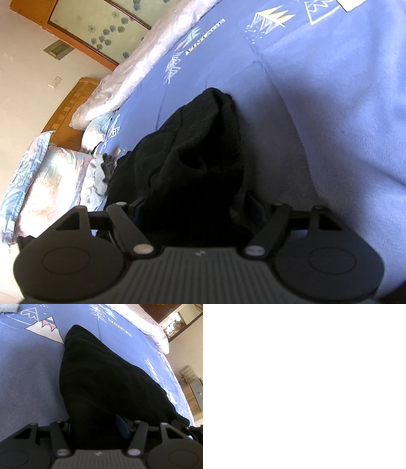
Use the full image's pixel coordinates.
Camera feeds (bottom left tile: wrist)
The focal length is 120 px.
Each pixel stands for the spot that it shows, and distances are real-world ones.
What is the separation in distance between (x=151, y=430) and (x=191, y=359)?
84.26 inches

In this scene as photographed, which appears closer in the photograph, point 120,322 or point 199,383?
point 120,322

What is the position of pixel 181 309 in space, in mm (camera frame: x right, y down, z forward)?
(2252, -2153, 2258)

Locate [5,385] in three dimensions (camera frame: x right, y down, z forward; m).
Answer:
(-0.117, -0.003, 0.112)

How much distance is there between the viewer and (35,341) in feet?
0.577

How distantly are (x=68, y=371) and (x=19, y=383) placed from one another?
6.6 centimetres

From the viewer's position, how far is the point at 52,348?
0.196 meters

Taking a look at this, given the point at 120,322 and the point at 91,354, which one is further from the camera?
the point at 120,322

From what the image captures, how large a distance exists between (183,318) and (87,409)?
401.6cm

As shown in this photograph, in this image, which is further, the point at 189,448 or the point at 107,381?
the point at 107,381

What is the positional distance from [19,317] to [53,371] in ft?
0.518

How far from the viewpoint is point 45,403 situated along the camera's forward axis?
139mm

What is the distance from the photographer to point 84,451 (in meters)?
0.058

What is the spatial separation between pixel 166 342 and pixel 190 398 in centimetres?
72.1

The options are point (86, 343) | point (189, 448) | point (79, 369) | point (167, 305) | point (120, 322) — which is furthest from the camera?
point (167, 305)

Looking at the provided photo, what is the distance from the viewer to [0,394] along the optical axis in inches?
4.04

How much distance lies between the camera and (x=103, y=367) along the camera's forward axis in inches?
6.40

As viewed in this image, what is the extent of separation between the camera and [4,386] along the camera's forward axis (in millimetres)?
110

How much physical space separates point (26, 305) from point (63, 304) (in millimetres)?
150

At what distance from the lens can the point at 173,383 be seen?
69.8cm

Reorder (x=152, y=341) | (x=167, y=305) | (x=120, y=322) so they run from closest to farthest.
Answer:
(x=120, y=322)
(x=152, y=341)
(x=167, y=305)

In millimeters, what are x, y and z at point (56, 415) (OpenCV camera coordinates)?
(-57, 36, 140)

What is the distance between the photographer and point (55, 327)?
0.763ft
